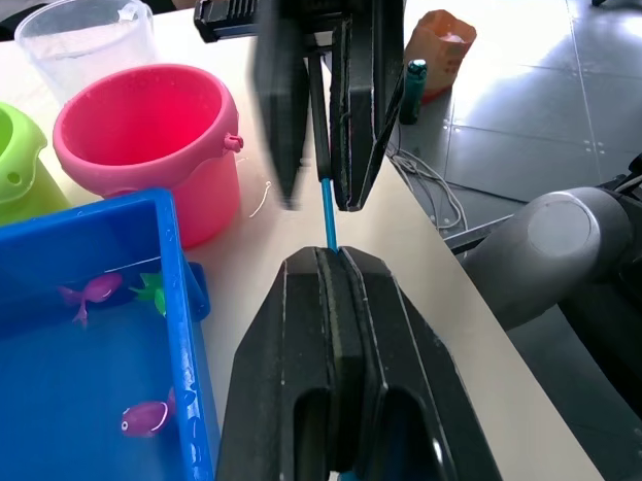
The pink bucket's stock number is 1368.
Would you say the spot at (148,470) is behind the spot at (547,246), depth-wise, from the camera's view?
no
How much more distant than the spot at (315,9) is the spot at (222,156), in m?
0.112
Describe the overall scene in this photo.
Black robotic grippers are working over a pale table, with a thin blue object held between the jaws. On the left are colourful plastic containers and a blue tray with small toy sea creatures in it. To the right, a grey tiled floor is visible with some cables and a paper bag on it.
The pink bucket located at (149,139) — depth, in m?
0.307
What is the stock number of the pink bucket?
1368
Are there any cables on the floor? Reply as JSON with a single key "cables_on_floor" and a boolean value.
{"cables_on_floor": true}
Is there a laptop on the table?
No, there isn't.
